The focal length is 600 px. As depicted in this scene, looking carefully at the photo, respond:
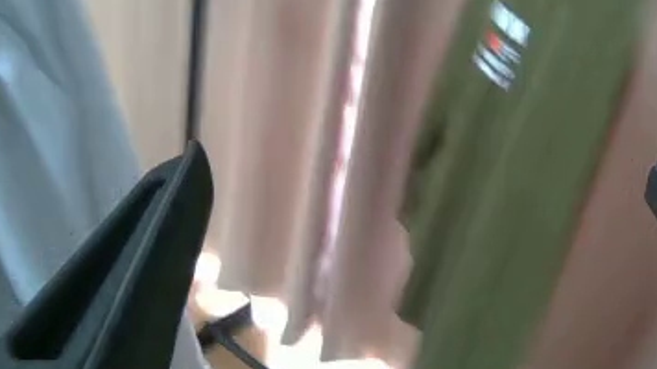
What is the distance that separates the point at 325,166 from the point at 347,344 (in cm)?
36.5

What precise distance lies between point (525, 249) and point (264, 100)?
738mm

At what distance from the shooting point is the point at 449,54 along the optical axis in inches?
29.47

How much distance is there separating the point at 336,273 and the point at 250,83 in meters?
0.37

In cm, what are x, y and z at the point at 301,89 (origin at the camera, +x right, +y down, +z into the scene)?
(-4.4, -16.4, 104.4)

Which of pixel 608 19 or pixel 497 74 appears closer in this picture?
pixel 608 19

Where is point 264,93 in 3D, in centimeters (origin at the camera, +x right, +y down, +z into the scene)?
(-10.8, -15.8, 105.5)

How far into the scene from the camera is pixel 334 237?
103.8cm

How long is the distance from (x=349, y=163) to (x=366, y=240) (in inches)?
5.74

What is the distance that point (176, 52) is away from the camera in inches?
44.72

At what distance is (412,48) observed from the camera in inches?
33.37

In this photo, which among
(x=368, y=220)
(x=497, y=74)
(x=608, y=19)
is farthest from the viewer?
(x=368, y=220)

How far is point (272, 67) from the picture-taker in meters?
1.03

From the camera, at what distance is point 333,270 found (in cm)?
106.4

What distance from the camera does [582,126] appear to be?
1.137ft

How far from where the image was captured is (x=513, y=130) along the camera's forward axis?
1.458 ft

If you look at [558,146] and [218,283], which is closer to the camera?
[558,146]

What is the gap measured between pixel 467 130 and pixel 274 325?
31.09 inches

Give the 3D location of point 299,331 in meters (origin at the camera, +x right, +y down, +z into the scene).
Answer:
(-0.055, 0.290, 1.180)

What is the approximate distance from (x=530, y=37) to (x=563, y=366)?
22.06 inches

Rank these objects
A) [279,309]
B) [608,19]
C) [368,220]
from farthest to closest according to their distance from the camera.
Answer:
[279,309]
[368,220]
[608,19]

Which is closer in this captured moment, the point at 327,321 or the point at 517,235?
the point at 517,235

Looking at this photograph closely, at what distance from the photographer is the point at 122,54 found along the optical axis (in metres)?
1.30
